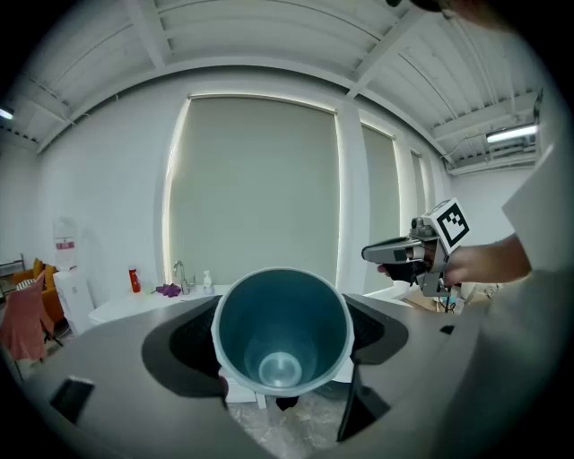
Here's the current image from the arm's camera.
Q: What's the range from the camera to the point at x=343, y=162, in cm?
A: 116.2 cm or so.
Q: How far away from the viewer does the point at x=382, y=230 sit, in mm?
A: 1361 mm, roughly.
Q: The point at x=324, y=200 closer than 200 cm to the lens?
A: yes
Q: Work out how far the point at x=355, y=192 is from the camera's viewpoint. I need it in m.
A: Around 1.081 m.
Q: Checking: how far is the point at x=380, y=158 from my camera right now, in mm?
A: I'd estimate 1339 mm.
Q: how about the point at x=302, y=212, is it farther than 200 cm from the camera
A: no
